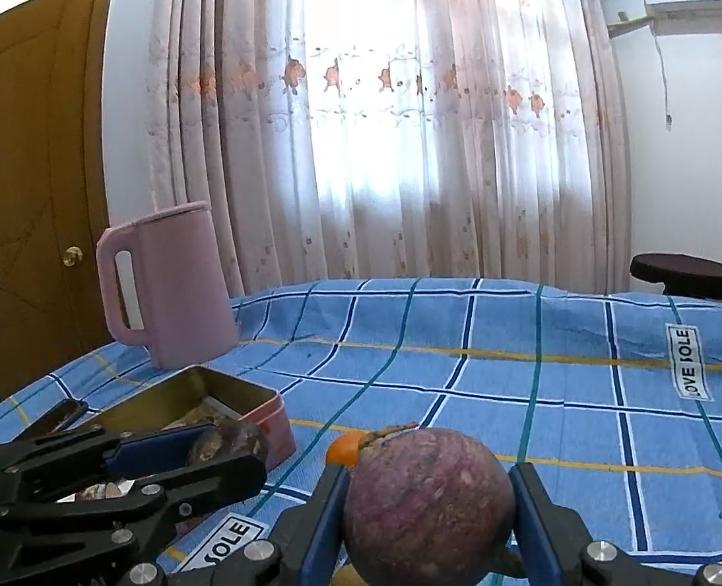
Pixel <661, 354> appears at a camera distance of 12.1 inches.
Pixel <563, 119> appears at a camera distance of 69.8 inches.
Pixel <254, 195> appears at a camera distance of 45.2 inches.
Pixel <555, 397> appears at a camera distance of 11.9 inches.
